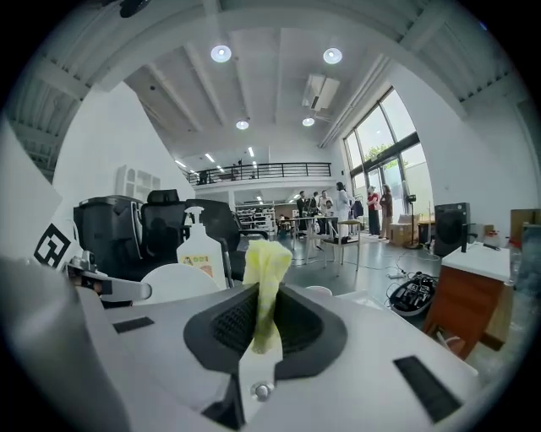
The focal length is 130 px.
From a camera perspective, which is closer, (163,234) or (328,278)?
(163,234)

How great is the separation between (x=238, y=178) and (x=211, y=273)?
6304 millimetres

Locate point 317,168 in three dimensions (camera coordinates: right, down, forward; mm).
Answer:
(2326, -2651, 5918)

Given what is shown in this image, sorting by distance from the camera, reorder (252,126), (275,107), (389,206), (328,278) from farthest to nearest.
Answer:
(252,126)
(275,107)
(389,206)
(328,278)

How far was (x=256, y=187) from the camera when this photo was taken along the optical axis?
583.4 cm

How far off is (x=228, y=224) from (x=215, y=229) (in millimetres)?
188

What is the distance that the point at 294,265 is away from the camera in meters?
1.959

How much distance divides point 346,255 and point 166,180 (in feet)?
14.674

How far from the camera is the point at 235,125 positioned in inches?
199.75

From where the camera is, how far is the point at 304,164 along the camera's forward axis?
5871mm

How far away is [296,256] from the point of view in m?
2.470

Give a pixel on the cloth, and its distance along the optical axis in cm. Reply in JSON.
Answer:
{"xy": [265, 271], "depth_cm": 9.2}

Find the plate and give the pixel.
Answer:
[182,283]

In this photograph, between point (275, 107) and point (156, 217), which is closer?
point (156, 217)

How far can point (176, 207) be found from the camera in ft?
3.758

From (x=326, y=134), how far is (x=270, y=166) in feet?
10.041

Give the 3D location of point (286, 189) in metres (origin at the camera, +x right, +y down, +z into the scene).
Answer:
(0.787, -1.565, 6.166)

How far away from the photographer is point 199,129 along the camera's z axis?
472.9cm

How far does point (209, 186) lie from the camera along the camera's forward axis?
5.641 m
